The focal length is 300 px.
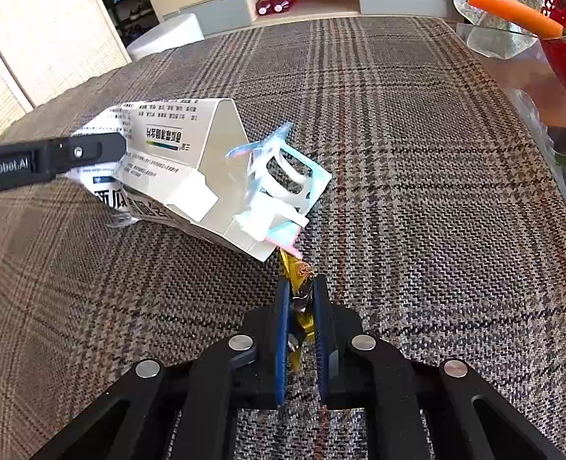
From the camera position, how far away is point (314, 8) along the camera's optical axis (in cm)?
112.4

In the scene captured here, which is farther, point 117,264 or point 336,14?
point 336,14

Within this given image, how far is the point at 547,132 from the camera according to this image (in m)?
0.25

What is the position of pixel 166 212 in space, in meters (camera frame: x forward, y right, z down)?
(0.139, -0.057, -0.008)

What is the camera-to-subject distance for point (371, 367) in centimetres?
6.9

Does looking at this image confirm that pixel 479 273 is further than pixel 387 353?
Yes

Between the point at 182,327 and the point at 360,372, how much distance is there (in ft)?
0.32

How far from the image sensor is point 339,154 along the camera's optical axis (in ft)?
0.57

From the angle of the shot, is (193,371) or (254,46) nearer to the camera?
(193,371)

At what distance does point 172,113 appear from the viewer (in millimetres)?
134

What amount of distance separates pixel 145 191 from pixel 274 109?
0.12m

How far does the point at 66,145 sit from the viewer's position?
123mm

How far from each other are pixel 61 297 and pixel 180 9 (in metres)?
1.51

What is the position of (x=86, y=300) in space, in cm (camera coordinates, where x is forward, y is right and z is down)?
(15.8, -12.6, 4.6)

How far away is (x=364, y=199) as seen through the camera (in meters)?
0.15

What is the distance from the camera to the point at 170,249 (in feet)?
0.54

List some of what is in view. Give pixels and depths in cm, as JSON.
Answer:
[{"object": "carton", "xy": [181, 140], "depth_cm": 13.2}, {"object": "yellow foil wrapper", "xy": [295, 270], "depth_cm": 12.0}]

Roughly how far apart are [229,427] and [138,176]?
131 millimetres
